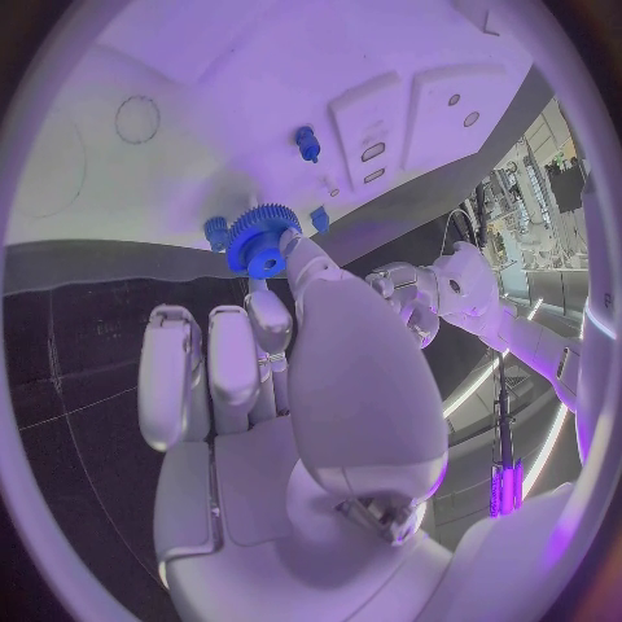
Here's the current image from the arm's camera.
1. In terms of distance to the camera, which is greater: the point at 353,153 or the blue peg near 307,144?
point at 353,153
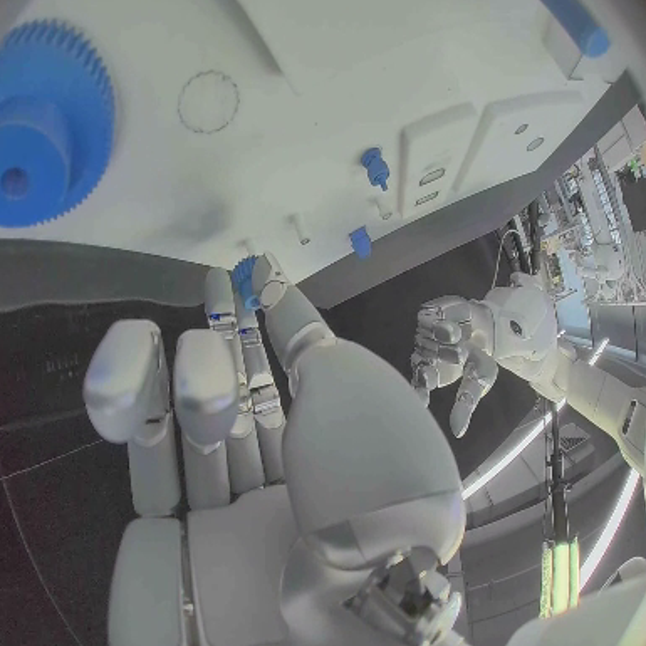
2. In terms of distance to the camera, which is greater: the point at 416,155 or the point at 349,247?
point at 349,247
